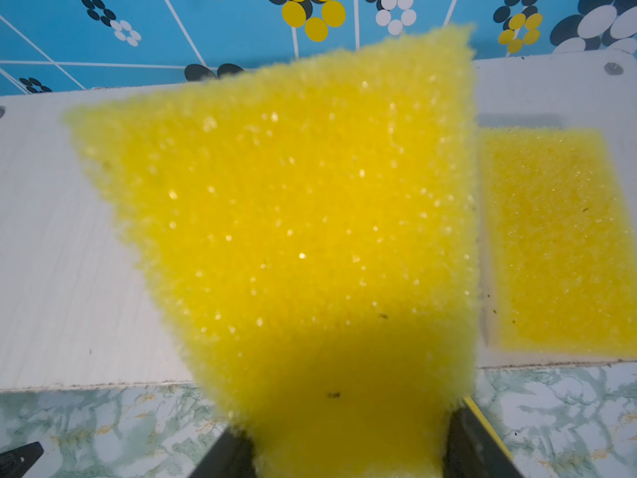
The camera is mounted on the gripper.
For this image, is the camera closer to the spot at pixel 618,151 or not, when compared with the spot at pixel 394,91? Answer: No
What is the depth value of the spot at pixel 62,250? Reply in plain English. Answer: The spot at pixel 62,250 sits 8.0 inches from the camera.
Find the depth of the spot at pixel 298,14. Reply in plain English. Answer: From where the picture was taken, the spot at pixel 298,14 is about 16.2 inches away.
What's the distance to the spot at pixel 629,168 from the camera position? Reply in plain English. Answer: Looking through the camera, the spot at pixel 629,168 is about 6.4 inches away.
